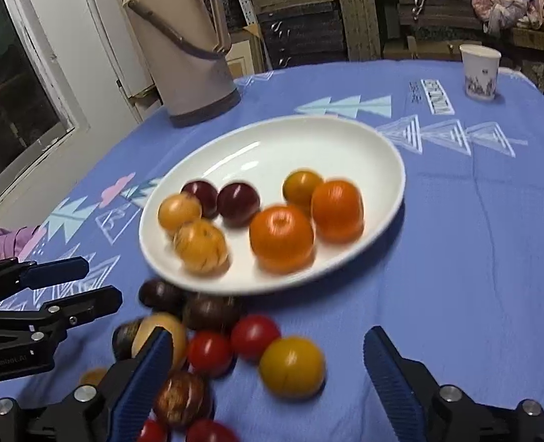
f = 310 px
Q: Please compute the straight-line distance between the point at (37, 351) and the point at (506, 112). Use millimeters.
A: ~577 millimetres
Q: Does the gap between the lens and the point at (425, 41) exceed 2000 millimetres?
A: no
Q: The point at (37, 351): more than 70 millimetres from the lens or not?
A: yes
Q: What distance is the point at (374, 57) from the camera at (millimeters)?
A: ~1261 millimetres
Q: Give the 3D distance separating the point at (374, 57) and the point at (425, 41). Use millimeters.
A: ~269 millimetres
